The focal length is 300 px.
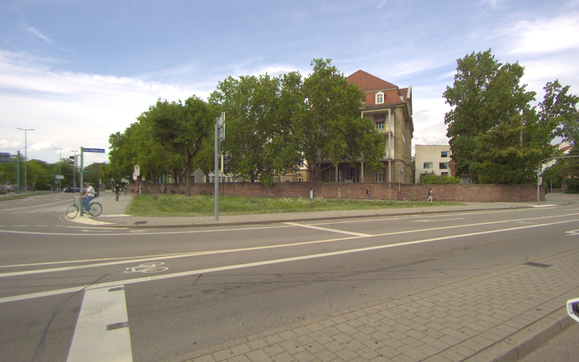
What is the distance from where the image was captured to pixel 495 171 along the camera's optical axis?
39066 millimetres

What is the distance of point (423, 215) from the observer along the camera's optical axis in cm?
1767

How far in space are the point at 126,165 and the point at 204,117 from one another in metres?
41.7

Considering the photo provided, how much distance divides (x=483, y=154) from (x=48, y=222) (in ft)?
169

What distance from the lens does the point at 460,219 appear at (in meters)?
14.9

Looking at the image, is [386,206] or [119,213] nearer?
[119,213]

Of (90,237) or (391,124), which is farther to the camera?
(391,124)

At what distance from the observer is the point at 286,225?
1286 centimetres

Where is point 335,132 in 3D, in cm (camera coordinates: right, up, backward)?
(605, 610, -3900)

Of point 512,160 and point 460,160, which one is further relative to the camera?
point 460,160

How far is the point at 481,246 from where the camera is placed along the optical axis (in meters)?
7.68

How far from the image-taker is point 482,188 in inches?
1530

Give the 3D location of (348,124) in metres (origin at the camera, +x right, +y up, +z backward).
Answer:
(7.92, 7.30, -39.76)

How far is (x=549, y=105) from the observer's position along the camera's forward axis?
39.9m

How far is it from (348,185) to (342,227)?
2978cm

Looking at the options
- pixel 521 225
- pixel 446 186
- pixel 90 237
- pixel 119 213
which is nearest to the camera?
pixel 90 237

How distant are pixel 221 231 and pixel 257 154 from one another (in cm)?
3547

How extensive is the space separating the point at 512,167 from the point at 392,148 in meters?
17.3

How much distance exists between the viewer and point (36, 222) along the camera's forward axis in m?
12.7

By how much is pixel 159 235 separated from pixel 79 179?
885cm

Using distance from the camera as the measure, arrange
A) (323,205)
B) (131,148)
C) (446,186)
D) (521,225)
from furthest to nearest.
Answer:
(131,148), (446,186), (323,205), (521,225)

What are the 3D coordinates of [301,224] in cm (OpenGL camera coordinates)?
(52, -187, -1340)

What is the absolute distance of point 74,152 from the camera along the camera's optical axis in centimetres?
1557
